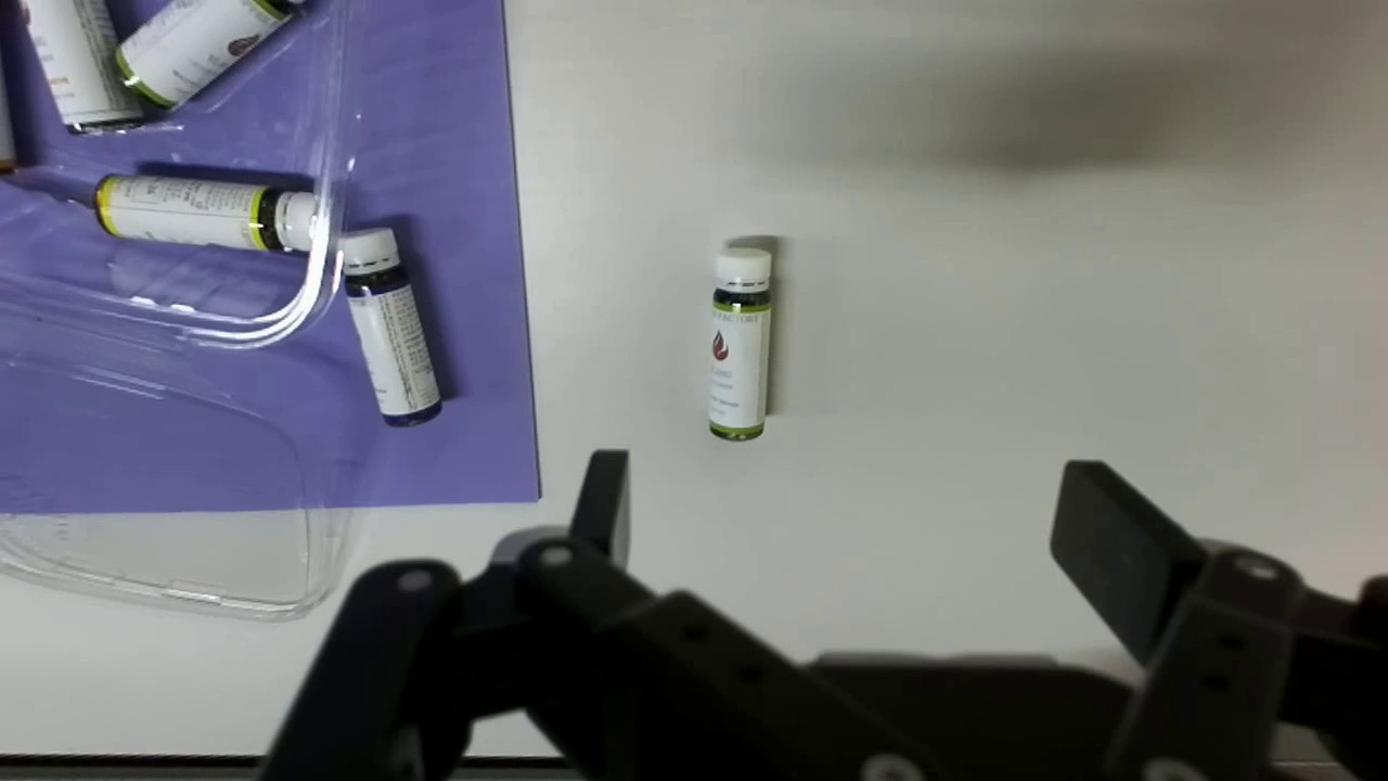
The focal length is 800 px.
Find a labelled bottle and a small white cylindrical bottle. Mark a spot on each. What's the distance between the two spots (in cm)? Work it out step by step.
Labelled bottle: pixel (170, 209), depth ≈ 29.0 cm
Small white cylindrical bottle: pixel (60, 45), depth ≈ 26.9 cm
Difference across the image ≈ 5.6 cm
Depth difference = 29.0 − 26.9 = 2.1 cm
Total distance = √(difference across the image² + depth difference²) = √(5.6² + 2.1²) = 6.0 cm
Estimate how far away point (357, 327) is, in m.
0.31
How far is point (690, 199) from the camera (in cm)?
31.9
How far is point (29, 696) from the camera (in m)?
0.40
